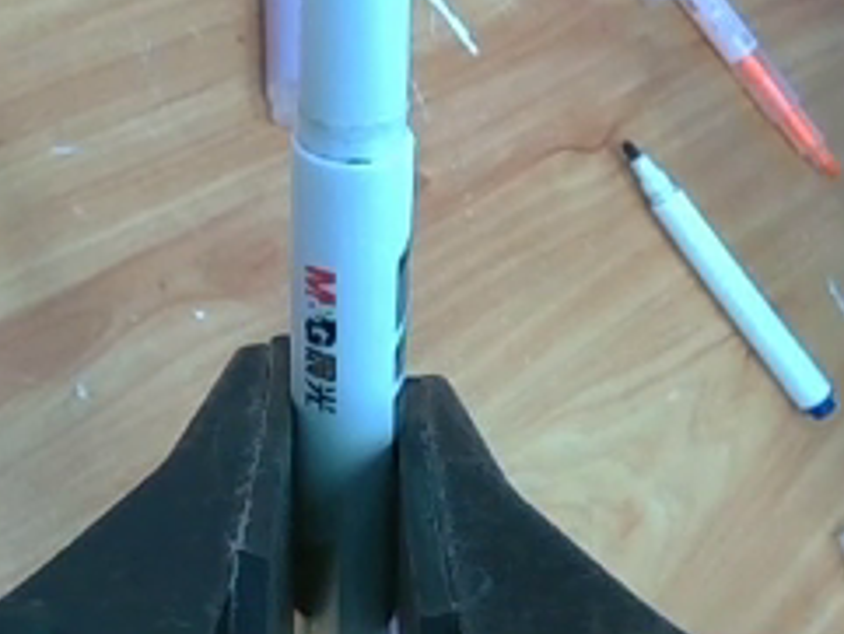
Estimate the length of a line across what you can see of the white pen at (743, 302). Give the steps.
Physical size ~ 8.7 cm
Edge pixels: (624, 146), (828, 413)
Apparent size = sqrt((828 - 624)**2 + (413 - 146)**2) = 336 px
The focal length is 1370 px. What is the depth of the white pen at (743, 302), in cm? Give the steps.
Depth = focal length * physical size / apparent size = 1370 * 8.7 / 336 = 35.5 cm
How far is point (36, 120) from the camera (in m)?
0.26
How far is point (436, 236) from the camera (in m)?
0.30
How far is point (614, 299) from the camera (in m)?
0.33
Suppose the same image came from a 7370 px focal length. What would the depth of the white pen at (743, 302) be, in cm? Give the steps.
Depth = focal length * physical size / apparent size = 7370 * 8.7 / 336 = 190.8 cm
